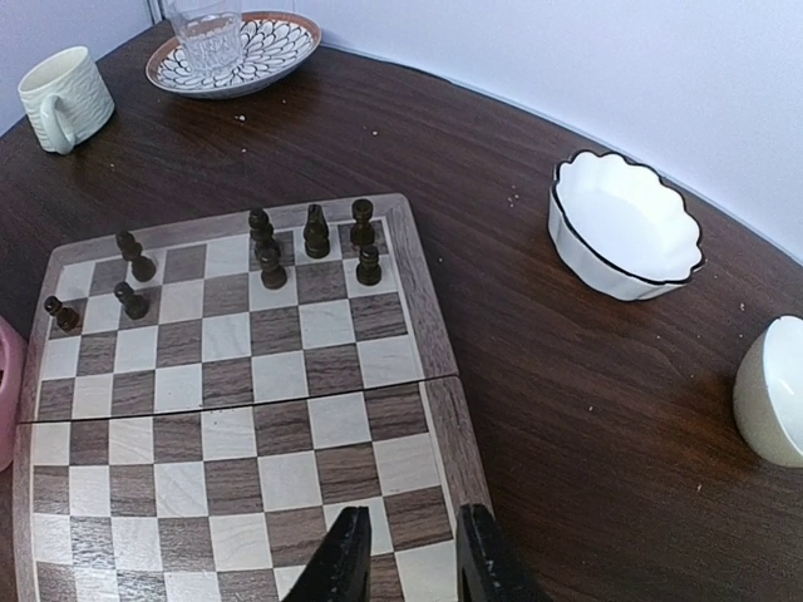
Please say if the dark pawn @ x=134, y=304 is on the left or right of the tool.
left
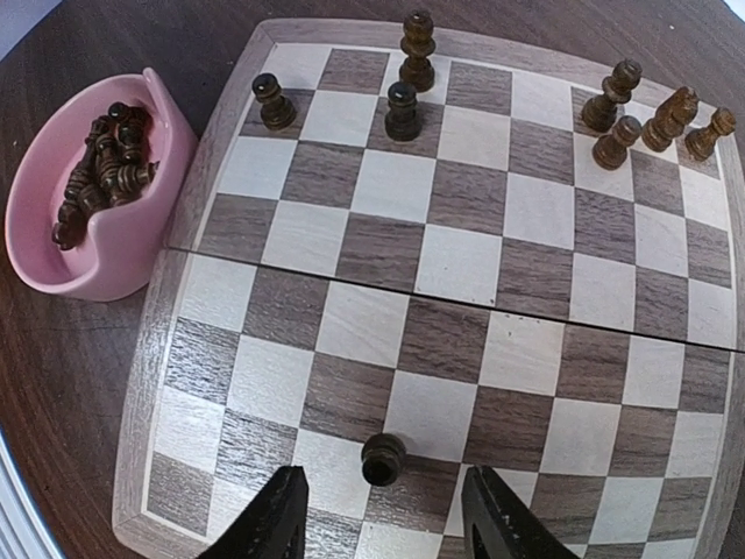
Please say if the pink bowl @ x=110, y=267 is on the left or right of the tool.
left
